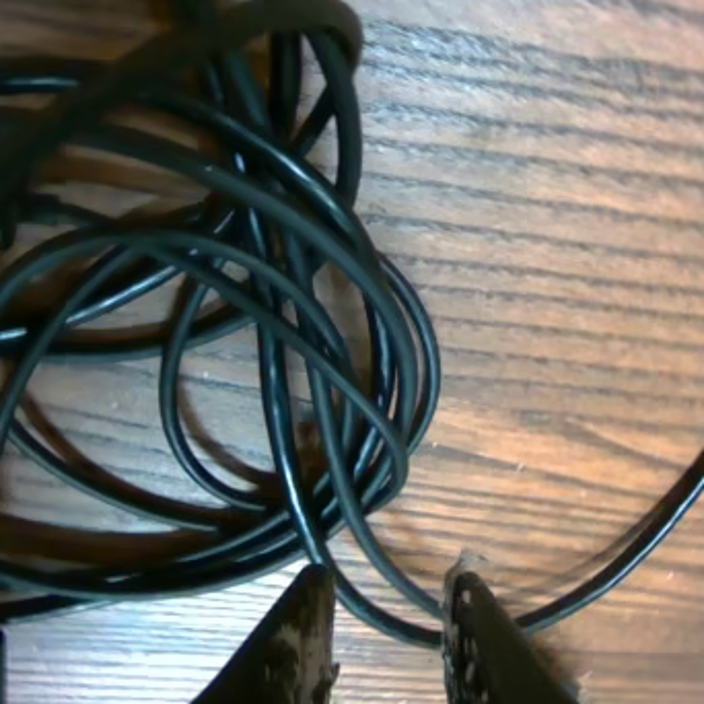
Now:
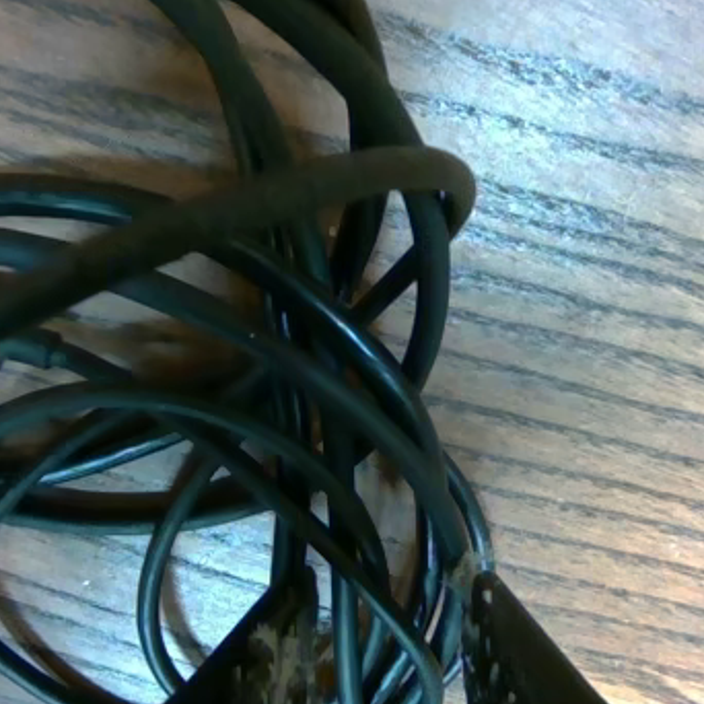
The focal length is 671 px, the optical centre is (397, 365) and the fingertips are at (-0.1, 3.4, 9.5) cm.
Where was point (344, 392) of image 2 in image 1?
[298, 212]
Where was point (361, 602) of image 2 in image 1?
[334, 389]
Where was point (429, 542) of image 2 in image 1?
[380, 333]
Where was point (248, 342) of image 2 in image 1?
[215, 181]
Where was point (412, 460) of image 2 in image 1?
[359, 262]
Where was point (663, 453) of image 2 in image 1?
[563, 242]
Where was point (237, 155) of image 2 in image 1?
[177, 23]
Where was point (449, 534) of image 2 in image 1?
[397, 320]
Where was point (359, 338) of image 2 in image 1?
[297, 167]
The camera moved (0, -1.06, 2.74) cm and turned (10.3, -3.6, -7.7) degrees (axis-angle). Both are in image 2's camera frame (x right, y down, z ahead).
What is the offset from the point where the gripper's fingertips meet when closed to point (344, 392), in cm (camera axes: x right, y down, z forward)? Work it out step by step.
Same point in image 1: (298, 212)
Lens distortion: small
With the camera's turn undone = (298, 212) rotated by (-10.3, 3.6, 7.7) degrees = (355, 327)
Disparity in y = 327 − 392 = -65 px
Pixels from centre = 327 − 365 = -38 px
Depth = (focal length × move down − pixels from centre × move ahead) ÷ disparity = (671 × (-1.06) − (-38) × 2.74) ÷ (-65) = (-711.26 − (-104.12)) ÷ (-65) = -607.14 ÷ (-65) = 9.3 cm
Right of the camera = (x − centre x) × depth ÷ focal length = (344 − 397) × 9.3 ÷ 671 = -0.7 cm
Down from the camera = (y − centre y) × depth ÷ focal length = (392 − 365) × 9.3 ÷ 671 = 0.4 cm
Offset = (right, down, depth) − fingertips = (-0.7, 0.4, 9.3) − (-0.1, 3.4, 9.5) = (-0.6, -3.0, -0.2) cm
Between the fingers? no
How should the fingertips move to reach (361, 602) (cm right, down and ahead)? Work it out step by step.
Same point in image 1: (334, 389)
Lens distortion: small
With the camera's turn undone = (334, 389) rotated by (-10.3, 3.6, 7.7) degrees = (365, 505)
Disparity in y = 505 − 602 = -97 px
Pixels from centre = 505 − 365 = 140 px
Depth = (focal length × move down − pixels from centre × move ahead) ÷ disparity = (671 × (-1.06) − 140 × 2.74) ÷ (-97) = (-711.26 − 383.6) ÷ (-97) = -1094.86 ÷ (-97) = 11.3 cm
Right of the camera = (x − centre x) × depth ÷ focal length = (361 − 397) × 11.3 ÷ 671 = -0.6 cm
Down from the camera = (y − centre y) × depth ÷ focal length = (602 − 365) × 11.3 ÷ 671 = 4.0 cm
Offset = (right, down, depth) − fingertips = (-0.6, 4.0, 11.3) − (-0.1, 3.4, 9.5) = (-0.5, 0.6, 1.8) cm
Between the fingers? maybe
